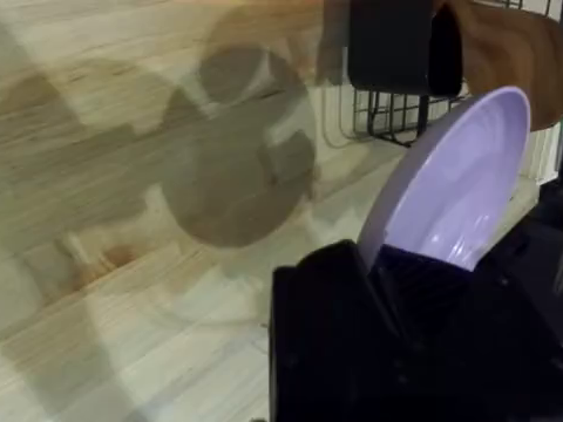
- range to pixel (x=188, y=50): 34 cm.
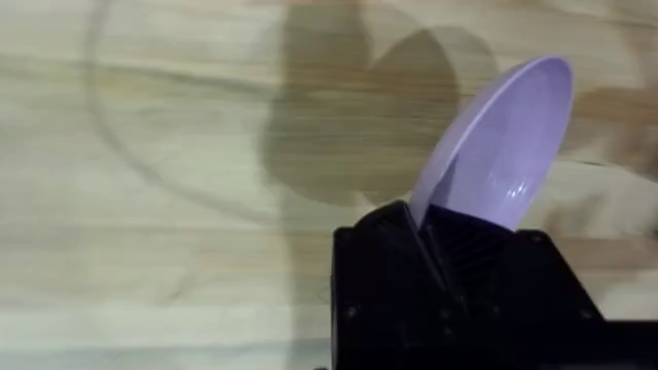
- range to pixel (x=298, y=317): 42 cm.
